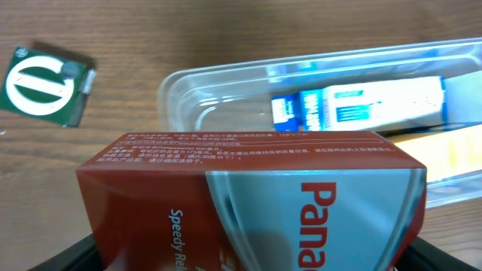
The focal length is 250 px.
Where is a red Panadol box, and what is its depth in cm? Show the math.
Position in the image: (253, 202)
Endpoints: (84, 202), (424, 200)
Span in pixels = √((424 − 84)² + (202 − 200)²) = 340 px
Real span ≈ 8.3 cm
Depth = focal length × real span ÷ span in pixels = 250 × 8.3 ÷ 340 = 6.1 cm
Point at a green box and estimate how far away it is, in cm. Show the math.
Position in the image: (47, 83)
Endpoints: (38, 118), (55, 56)
Span in pixels = √((55 − 38)² + (118 − 56)²) = 64 px
Real span ≈ 6.1 cm
Depth = focal length × real span ÷ span in pixels = 250 × 6.1 ÷ 64 = 23.8 cm
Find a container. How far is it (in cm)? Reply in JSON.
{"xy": [215, 98], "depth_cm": 27.4}
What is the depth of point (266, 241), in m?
0.062
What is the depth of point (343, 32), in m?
0.295
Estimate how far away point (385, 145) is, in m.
0.070
